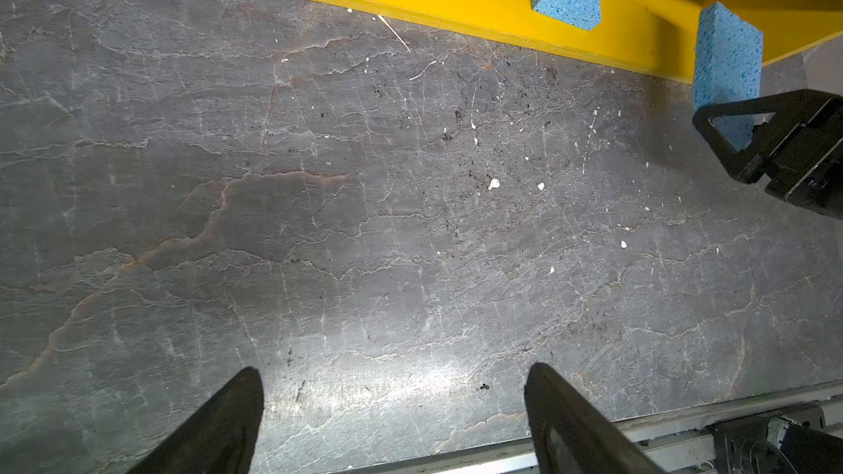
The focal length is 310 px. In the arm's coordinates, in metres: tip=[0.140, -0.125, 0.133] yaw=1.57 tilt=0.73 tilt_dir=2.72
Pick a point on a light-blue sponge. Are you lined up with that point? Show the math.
Light-blue sponge: pixel (729, 39)
Going straight down, the gripper lands at: (333, 326)
Offset right in the image ≈ 0.340 m
Offset up in the image ≈ 0.228 m
Image right, in the arm's axes = (cos(yaw), sin(yaw)) = (cos(1.57), sin(1.57)) = (0.001, 1.000)
Image up, in the arm's axes = (-sin(yaw), cos(yaw)) = (-1.000, 0.001)
Move = offset right × image right + offset up × image up = 0.340 × (0.001, 1.000) + 0.228 × (-1.000, 0.001) = (-0.228, 0.340) m
Goal = tip + move = (0.140, -0.125) + (-0.228, 0.340) = (-0.088, 0.215) m
Length of the move = √((-0.228)² + 0.340²) = 0.409 m
Lined up (within 0.02 m)? 0.409 ≥ 0.02, so no
